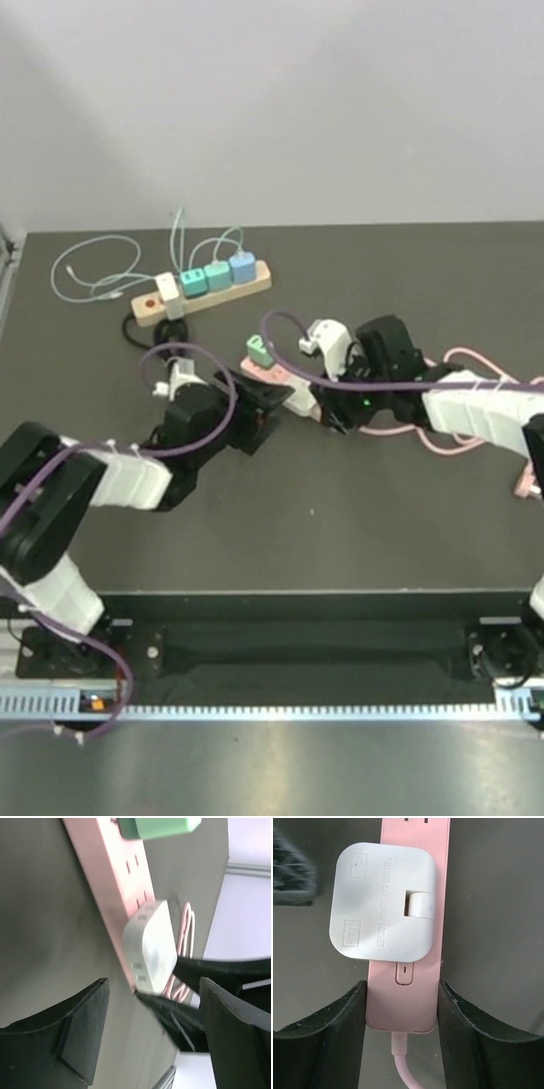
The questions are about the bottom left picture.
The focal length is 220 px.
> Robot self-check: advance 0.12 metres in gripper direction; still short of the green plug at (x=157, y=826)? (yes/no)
no
